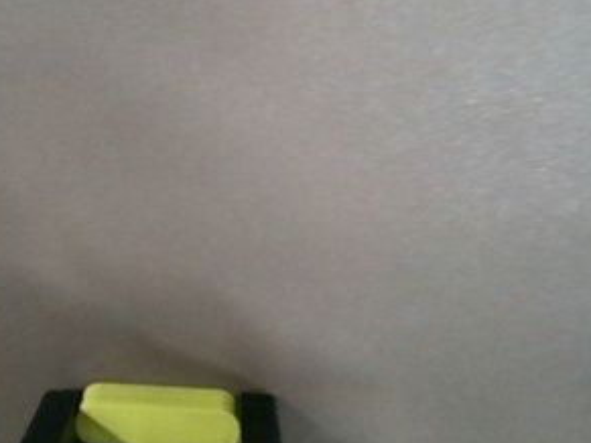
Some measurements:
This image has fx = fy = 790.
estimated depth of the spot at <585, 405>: 16 cm
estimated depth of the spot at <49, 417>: 15 cm
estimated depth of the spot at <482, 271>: 16 cm
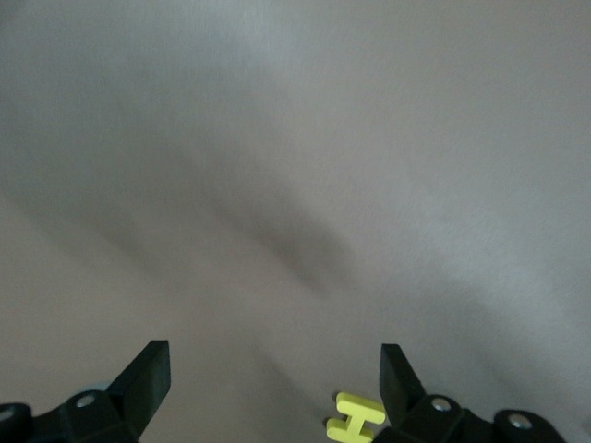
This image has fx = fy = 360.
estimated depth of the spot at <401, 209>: 21 cm
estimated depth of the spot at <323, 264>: 22 cm
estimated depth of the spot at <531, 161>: 20 cm
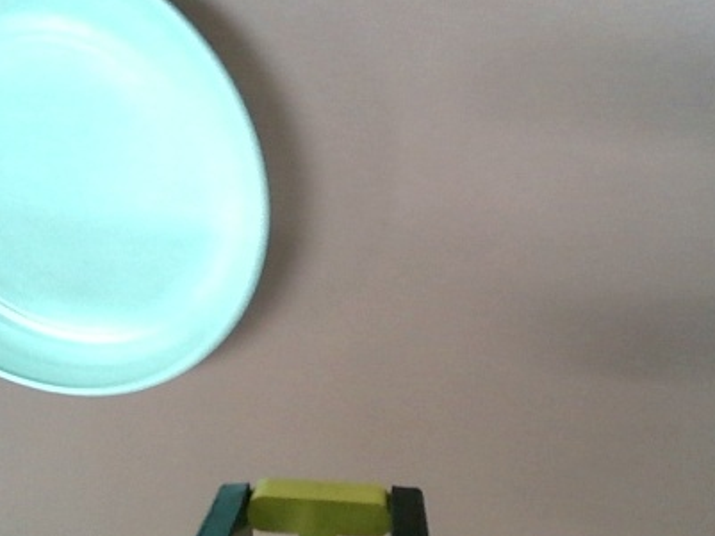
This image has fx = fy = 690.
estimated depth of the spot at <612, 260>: 30 cm
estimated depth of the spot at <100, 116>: 30 cm
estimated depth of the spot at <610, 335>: 31 cm
